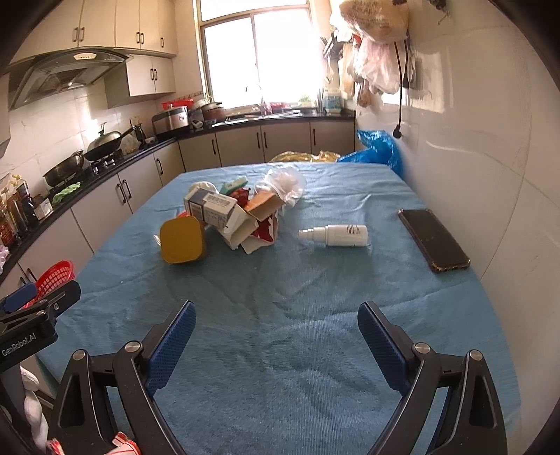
**Question:** How far apart, point to point, are the white spray bottle @ (336, 235) and the point at (372, 136) in mm? Just the number.
**Answer:** 806

**Question:** How far apart, point to point, are the point at (194, 77) and the dark phone @ (434, 240) in mm? Just the number.
**Answer:** 2409

**Question:** How far apart, point to point, are the point at (234, 280) and the point at (316, 202) in mm? Just the number.
**Answer:** 240

**Question:** How far apart, point to point, are the point at (196, 416) and the point at (131, 205) in mm? Just the number.
**Answer:** 1335

**Question:** Which is farther from the spot the photo was taken from, the point at (217, 417) or the dark phone @ (434, 240)?
**Answer:** dark phone @ (434, 240)

